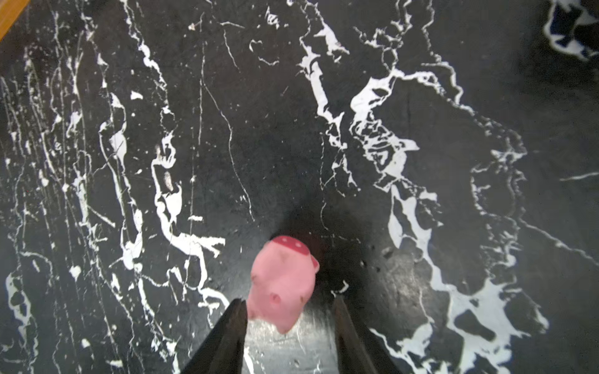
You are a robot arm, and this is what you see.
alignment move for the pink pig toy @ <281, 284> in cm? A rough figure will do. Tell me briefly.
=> 0cm to the left and 1cm up in the tool frame.
